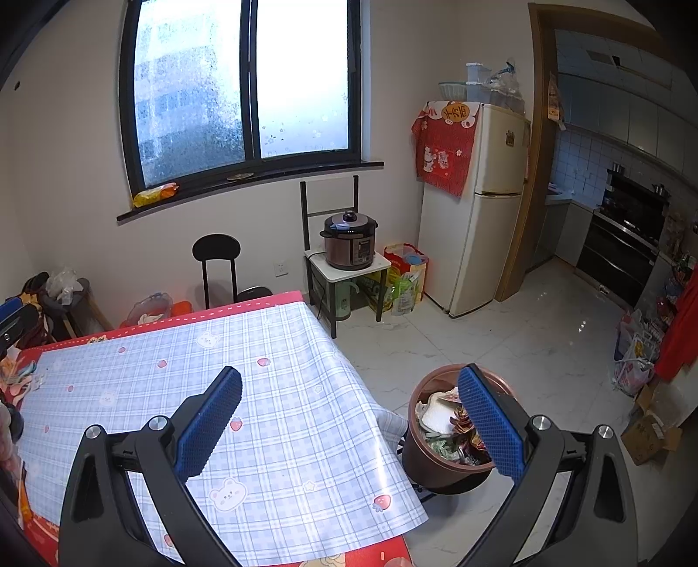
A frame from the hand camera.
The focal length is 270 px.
Query: Compute the depth of point <542, 283> in camera coordinates. (in metres) Answer in JSON.
Result: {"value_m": 2.10}
Query: Find which of point <141, 309> and the brown trash bin at <441, 467> lies farther from the camera. Answer in JSON.
Result: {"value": "point <141, 309>"}
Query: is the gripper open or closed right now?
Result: it's open
Query: What's the distance from my viewpoint to point <304, 233>? (in metres) Answer in JSON.
Result: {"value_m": 1.60}
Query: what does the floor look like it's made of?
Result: it looks like glossy, pale stone or ceramic tile with faint veining.
Query: At what distance from the camera does point <403, 482> appear? (in metres) Answer in JSON.
Result: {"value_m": 0.32}
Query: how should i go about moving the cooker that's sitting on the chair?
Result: make sure it's unplugged and cool, then lift it with a firm hold on both sides and keep it level.
